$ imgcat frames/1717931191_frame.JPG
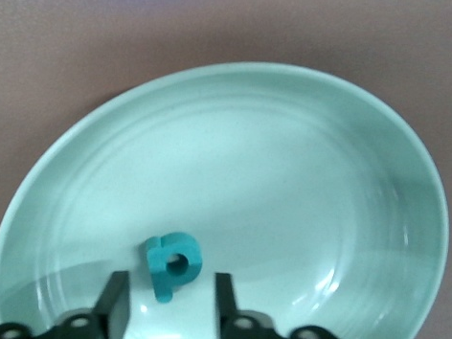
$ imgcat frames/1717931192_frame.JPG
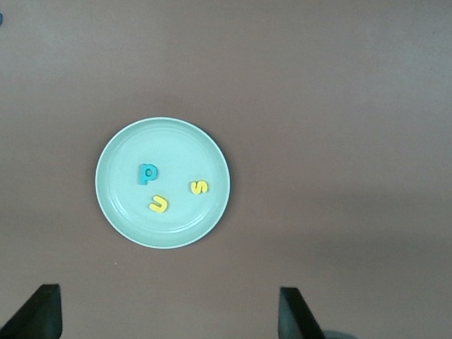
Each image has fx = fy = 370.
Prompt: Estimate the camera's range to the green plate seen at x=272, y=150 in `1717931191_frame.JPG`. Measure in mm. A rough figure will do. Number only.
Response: 164

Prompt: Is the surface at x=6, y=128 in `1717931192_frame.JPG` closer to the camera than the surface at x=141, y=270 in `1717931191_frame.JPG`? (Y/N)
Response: N.

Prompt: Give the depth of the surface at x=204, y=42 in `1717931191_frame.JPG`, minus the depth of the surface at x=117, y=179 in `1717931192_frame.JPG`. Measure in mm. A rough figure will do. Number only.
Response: -405

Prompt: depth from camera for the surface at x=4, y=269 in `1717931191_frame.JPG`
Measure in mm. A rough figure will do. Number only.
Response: 136

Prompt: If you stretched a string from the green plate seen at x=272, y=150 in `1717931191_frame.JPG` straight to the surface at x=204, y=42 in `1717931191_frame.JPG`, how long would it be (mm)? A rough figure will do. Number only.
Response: 54

